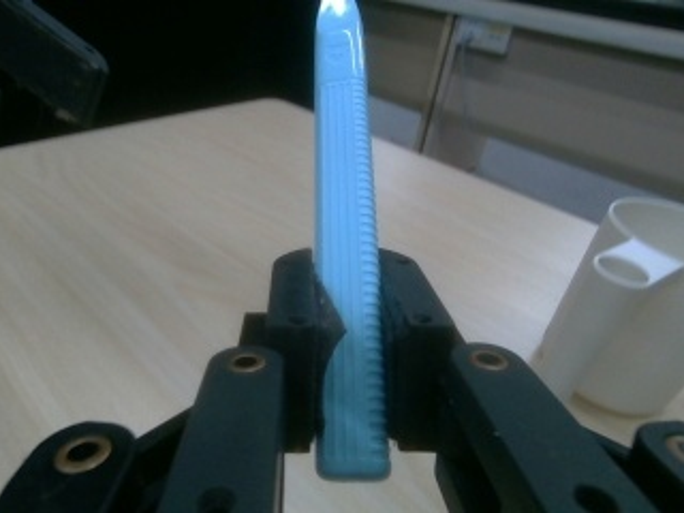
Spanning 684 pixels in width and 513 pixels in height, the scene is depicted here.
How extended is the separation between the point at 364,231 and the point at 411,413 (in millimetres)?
30

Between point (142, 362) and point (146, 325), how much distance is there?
0.095 ft

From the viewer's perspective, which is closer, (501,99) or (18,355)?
(18,355)

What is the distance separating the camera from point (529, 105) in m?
1.463

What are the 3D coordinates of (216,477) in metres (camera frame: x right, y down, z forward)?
(-0.013, 0.022, 0.045)

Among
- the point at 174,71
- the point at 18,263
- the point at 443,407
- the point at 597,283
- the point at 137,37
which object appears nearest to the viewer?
the point at 443,407

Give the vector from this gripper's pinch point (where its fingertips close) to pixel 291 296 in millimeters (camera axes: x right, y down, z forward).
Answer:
(-6, 0, -39)

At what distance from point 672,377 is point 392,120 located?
203.5 centimetres

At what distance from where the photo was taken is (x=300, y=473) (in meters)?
0.208

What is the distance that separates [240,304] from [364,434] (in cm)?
23.3

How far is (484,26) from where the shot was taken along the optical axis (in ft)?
4.760

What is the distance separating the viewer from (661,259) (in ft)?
0.693

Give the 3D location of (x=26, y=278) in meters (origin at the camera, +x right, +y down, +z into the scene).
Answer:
(-0.204, 0.015, 0.282)

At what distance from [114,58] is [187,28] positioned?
0.243 m

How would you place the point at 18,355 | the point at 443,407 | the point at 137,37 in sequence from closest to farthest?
1. the point at 443,407
2. the point at 18,355
3. the point at 137,37

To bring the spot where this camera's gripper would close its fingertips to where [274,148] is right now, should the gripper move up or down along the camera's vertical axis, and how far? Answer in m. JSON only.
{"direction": "up", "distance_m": 0.127}

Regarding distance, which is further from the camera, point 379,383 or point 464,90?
point 464,90

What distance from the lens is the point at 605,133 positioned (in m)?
1.365

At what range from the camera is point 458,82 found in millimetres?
1573

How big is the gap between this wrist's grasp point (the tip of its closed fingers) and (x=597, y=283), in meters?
0.137

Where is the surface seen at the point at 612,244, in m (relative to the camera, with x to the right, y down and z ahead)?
(0.129, -0.006, 0.235)

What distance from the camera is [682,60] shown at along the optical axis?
1208 millimetres

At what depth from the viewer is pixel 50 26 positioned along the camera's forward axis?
0.471 ft

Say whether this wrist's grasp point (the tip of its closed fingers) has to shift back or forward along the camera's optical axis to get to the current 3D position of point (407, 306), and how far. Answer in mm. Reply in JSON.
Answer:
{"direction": "back", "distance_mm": 40}

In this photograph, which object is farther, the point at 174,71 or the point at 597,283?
the point at 174,71

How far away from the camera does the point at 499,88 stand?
1.501 meters

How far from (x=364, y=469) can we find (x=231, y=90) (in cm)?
159.9
